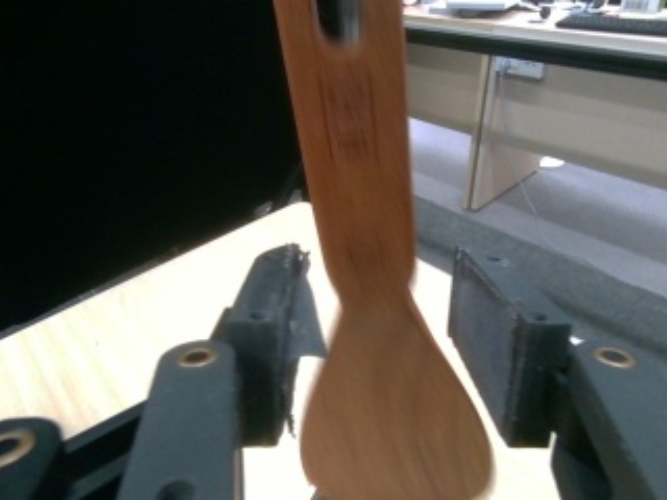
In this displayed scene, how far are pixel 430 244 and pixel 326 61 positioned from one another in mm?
1690

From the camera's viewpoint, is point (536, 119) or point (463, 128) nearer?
point (536, 119)

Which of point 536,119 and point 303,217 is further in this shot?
point 536,119

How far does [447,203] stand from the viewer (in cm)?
193.3

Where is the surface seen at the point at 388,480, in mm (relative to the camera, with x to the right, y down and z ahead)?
(14, 58, 113)

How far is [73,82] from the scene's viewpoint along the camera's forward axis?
840 mm

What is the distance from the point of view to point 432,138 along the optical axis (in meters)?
2.467

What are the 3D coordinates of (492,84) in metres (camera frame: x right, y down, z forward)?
(0.554, -0.576, 1.566)

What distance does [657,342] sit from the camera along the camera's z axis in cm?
131.9

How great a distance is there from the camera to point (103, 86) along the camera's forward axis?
2.902 ft

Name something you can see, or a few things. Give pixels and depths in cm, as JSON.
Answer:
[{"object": "spatula", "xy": [363, 209], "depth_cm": 11.4}]

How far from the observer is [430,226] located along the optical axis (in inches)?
72.01

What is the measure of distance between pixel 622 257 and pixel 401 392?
1832 millimetres

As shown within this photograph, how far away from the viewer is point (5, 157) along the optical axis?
0.820 metres

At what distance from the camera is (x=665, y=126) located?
1.304 metres

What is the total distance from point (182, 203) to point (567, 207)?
155.9 cm

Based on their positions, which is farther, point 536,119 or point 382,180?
point 536,119

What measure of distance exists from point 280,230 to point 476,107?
1240 mm
